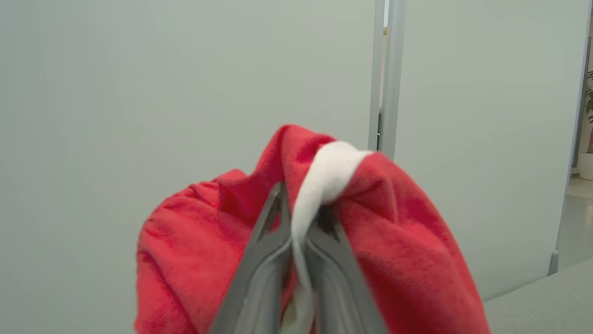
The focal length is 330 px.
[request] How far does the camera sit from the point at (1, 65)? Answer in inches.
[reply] It's about 17.7 in away.
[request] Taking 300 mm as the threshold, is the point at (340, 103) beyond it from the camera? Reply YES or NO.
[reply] YES
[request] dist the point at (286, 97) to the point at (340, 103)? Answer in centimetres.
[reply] They're about 12.8 cm apart.
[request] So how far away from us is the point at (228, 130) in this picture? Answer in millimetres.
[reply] That's 619 mm.
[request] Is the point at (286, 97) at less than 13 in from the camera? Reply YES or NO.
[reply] NO
